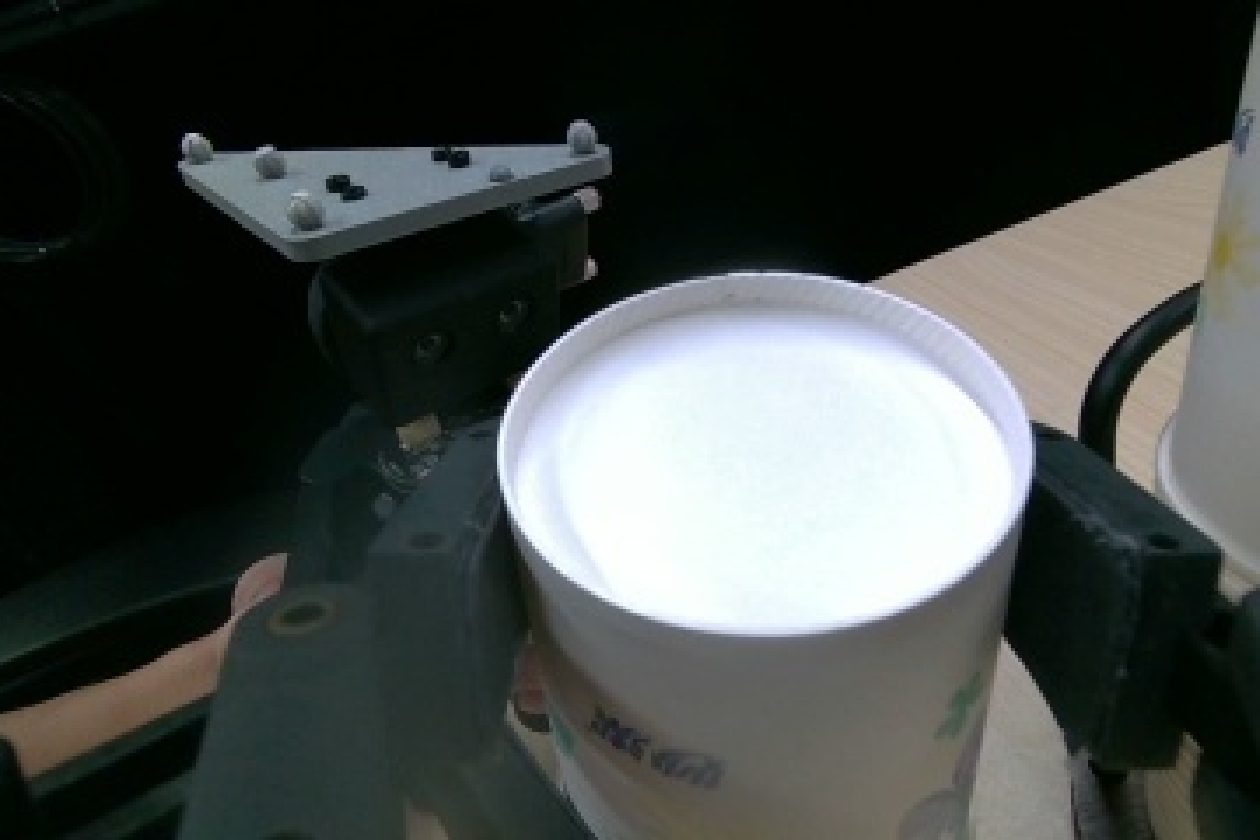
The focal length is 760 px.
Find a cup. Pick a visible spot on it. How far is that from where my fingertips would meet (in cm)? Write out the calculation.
Where the fingertips would meet: at (748, 463), depth ≈ 11.2 cm
Cup: at (768, 446), depth ≈ 8.3 cm
Forward = object depth - fingertip depth = 8.3 - 11.2 = -2.9 cm
Right of the fingertips ≈ 0.0 cm
Down from the fingertips ≈ -0.4 cm
Distance = sqrt(forward^2 + right^2 + down^2) = sqrt((-2.9)^2 + 0.0^2 + (-0.4)^2) = 2.9 cm
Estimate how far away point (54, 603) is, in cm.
40.0
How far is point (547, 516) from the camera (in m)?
0.08
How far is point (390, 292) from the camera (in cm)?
14.8
